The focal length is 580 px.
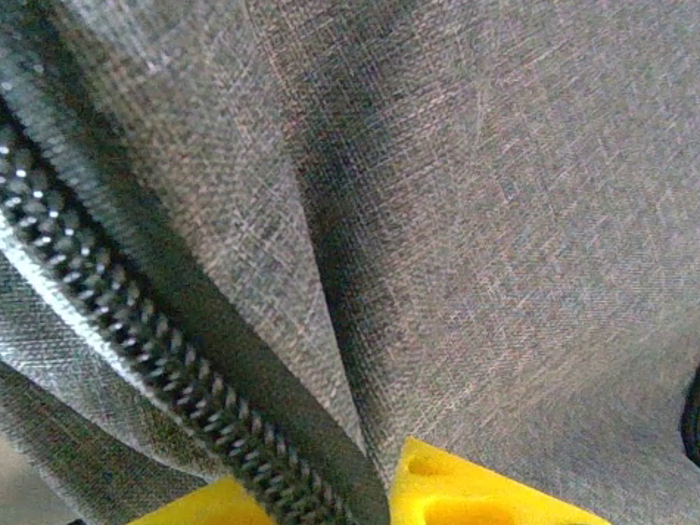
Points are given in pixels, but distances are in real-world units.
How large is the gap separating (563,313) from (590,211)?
0.093ft

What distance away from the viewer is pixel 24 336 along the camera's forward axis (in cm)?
7.3

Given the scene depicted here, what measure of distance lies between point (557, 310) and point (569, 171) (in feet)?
0.119

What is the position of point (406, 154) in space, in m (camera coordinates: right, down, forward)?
(0.010, -0.019, 0.099)

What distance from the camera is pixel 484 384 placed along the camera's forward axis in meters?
0.141

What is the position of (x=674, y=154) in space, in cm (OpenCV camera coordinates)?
(9.8, -3.3, 17.3)

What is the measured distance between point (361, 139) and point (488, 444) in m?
0.088

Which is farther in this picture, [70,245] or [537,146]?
[537,146]

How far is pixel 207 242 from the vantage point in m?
0.066

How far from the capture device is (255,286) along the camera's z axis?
0.072m

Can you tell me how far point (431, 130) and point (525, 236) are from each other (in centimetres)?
5.5

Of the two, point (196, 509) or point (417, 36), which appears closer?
point (196, 509)

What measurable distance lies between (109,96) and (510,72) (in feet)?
0.335

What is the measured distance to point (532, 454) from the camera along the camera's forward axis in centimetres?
16.2

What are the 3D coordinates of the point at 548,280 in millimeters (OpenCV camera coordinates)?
(52, 5, 150)

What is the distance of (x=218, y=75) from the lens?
6.7cm

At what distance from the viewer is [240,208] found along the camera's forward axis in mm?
70

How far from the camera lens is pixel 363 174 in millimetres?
100

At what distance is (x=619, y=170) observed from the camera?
159 mm

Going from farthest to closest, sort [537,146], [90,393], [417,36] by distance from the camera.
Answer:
1. [537,146]
2. [417,36]
3. [90,393]

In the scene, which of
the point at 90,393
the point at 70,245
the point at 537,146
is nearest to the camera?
the point at 70,245

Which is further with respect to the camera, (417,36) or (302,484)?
(417,36)

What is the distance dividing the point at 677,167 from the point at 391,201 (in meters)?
0.120
